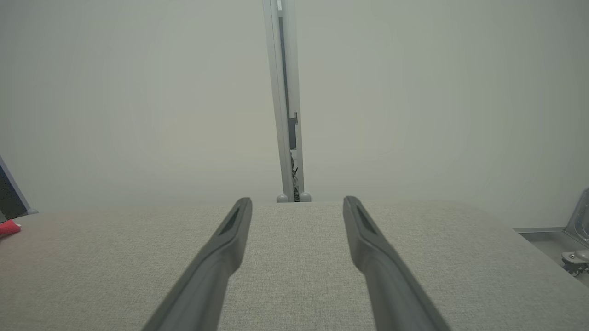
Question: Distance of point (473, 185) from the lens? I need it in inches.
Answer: Point (473, 185) lies at roughly 27.9 inches from the camera.

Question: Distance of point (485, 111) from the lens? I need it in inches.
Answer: Point (485, 111) lies at roughly 24.5 inches from the camera.

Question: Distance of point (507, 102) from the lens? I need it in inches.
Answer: Point (507, 102) lies at roughly 23.9 inches from the camera.

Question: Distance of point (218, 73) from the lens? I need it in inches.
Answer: Point (218, 73) lies at roughly 24.4 inches from the camera.

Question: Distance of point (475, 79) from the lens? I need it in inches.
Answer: Point (475, 79) lies at roughly 23.3 inches from the camera.

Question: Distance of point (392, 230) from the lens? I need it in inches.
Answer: Point (392, 230) lies at roughly 13.5 inches from the camera.

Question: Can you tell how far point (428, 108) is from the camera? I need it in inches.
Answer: The depth of point (428, 108) is 24.8 inches.

